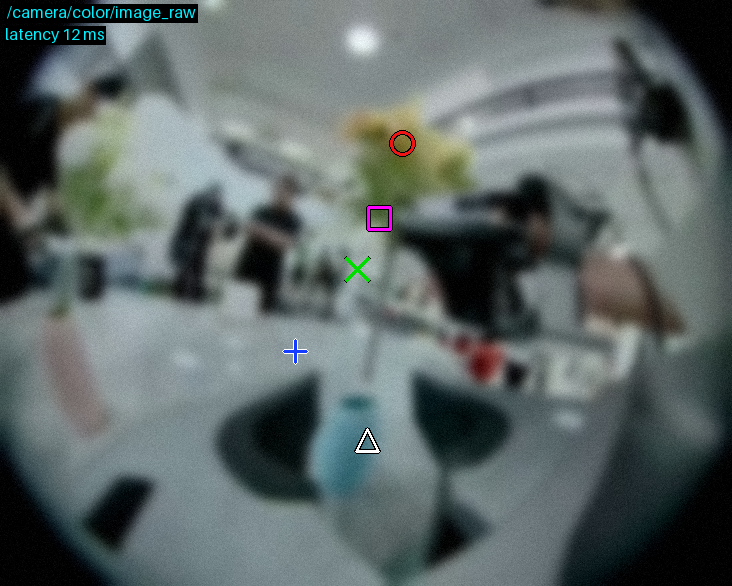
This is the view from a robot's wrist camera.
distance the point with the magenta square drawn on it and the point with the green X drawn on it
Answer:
approximately 289.8cm
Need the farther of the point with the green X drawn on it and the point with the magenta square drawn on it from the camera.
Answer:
the point with the green X drawn on it
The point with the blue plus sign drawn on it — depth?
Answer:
approximately 40.8cm
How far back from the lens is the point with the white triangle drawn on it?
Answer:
approximately 11.2cm
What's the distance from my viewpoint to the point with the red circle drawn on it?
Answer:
approximately 13.0cm
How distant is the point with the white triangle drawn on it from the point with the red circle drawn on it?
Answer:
approximately 25.8cm
